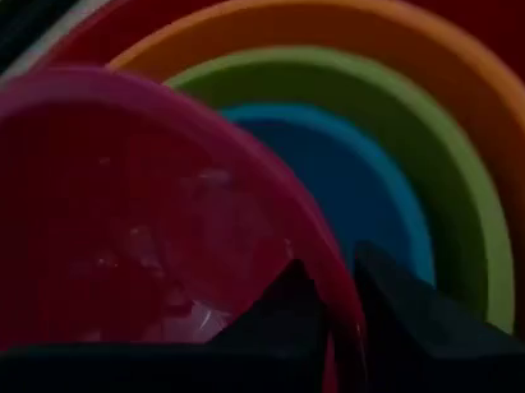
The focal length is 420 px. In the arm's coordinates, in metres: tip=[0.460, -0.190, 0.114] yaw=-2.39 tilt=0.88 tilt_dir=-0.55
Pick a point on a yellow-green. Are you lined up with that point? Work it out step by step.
Yellow-green: at (446, 171)
Where the gripper would land if it went straight down: (335, 254)
Gap right in the image: about 0.034 m
Gap up in the image: about 0.042 m
Image right, in the arm's axes = (cos(yaw), sin(yaw)) = (cos(-2.39), sin(-2.39)) = (-0.731, -0.683)
Image up, in the arm's axes = (-sin(yaw), cos(yaw)) = (0.683, -0.731)
Move = gap right * image right + gap up * image up = 0.034 * (-0.731, -0.683) + 0.042 * (0.683, -0.731) = (0.004, -0.054) m
Target = tip + move = (0.460, -0.190) + (0.004, -0.054) = (0.464, -0.244) m
Length of the move = sqrt(0.004^2 + (-0.054)^2) = 0.054 m
Lined up (within 0.02 m)? 0.054 >= 0.02, so no
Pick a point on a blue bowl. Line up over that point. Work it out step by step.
Blue bowl: at (358, 183)
Where the gripper would land if it went straight down: (335, 254)
Gap right in the image: about -0.001 m
Gap up in the image: about 0.049 m
Image right, in the arm's axes = (cos(yaw), sin(yaw)) = (cos(-2.39), sin(-2.39)) = (-0.731, -0.683)
Image up, in the arm's axes = (-sin(yaw), cos(yaw)) = (0.683, -0.731)
Move = gap right * image right + gap up * image up = -0.001 * (-0.731, -0.683) + 0.049 * (0.683, -0.731) = (0.034, -0.035) m
Target = tip + move = (0.460, -0.190) + (0.034, -0.035) = (0.494, -0.225) m
Length of the move = sqrt(0.034^2 + (-0.035)^2) = 0.049 m
Already lined up (within 0.02 m)? 0.049 >= 0.02, so no
